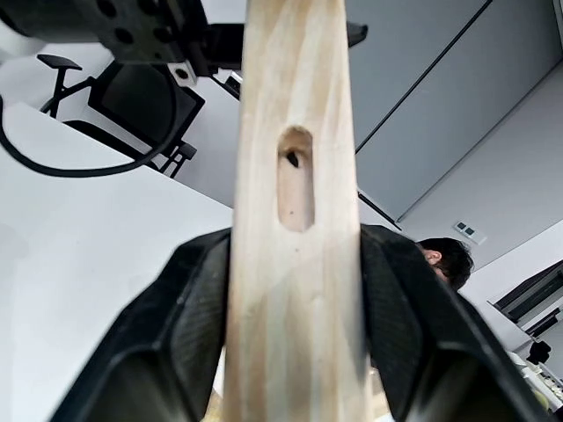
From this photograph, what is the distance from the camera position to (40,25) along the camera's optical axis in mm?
160

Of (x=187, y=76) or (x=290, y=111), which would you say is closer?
(x=290, y=111)

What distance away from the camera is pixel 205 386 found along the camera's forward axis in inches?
2.55

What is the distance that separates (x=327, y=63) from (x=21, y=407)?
0.349 metres

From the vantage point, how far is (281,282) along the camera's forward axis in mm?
74

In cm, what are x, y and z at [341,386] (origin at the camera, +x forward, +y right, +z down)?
(6.9, 1.4, 4.2)

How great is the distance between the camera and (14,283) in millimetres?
299

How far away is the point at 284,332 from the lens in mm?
72

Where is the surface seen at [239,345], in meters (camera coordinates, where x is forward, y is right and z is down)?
(0.071, -0.013, 0.032)

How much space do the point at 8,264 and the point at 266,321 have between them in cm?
40.0

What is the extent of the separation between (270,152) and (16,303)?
0.366m

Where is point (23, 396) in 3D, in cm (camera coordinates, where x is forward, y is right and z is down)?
(23.0, -23.3, 15.3)

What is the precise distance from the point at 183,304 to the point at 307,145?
0.203 ft

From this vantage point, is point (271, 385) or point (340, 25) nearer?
point (271, 385)

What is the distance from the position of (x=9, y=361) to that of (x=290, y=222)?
13.06 inches

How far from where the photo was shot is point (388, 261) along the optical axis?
2.52 inches

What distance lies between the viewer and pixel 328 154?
0.085 m

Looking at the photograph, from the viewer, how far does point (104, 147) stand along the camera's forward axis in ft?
2.093

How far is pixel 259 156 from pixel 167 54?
117mm

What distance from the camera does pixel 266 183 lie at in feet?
0.271

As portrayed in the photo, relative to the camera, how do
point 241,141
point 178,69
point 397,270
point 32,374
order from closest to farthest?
point 397,270 → point 241,141 → point 178,69 → point 32,374

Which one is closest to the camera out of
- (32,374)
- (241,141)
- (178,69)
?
(241,141)
